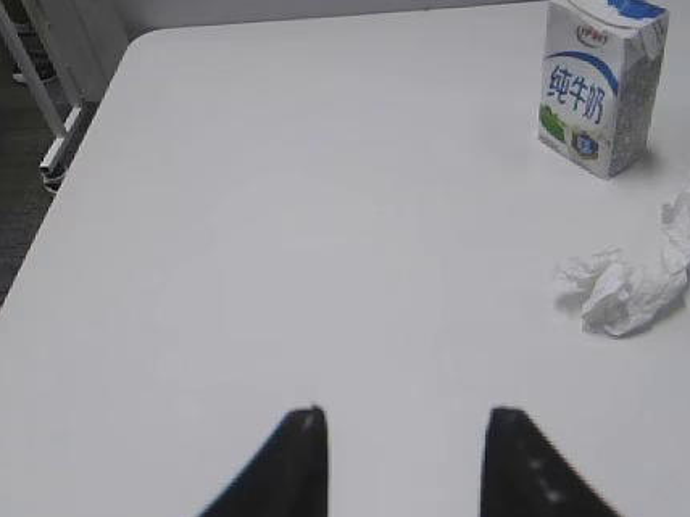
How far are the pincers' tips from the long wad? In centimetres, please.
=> 37.0 cm
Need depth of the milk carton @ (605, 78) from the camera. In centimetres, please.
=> 46.5 cm
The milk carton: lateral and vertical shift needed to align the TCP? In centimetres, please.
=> right by 12.4 cm and up by 0.3 cm
